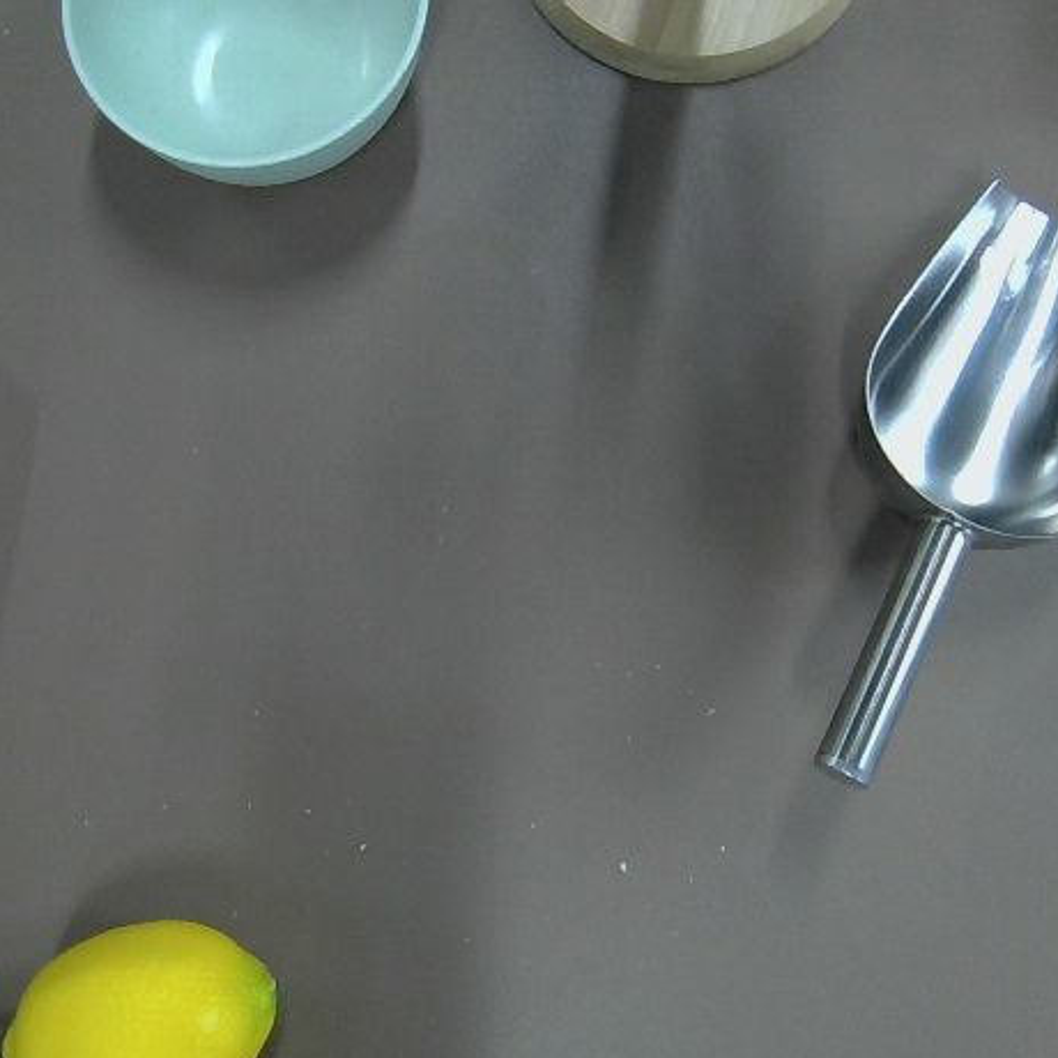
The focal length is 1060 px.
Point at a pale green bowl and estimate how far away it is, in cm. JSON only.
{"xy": [242, 90], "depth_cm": 43.3}
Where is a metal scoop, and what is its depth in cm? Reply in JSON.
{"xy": [1010, 373], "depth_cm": 38.7}
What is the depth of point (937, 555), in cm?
35.7
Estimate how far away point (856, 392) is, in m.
0.412
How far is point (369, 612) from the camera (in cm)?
41.0
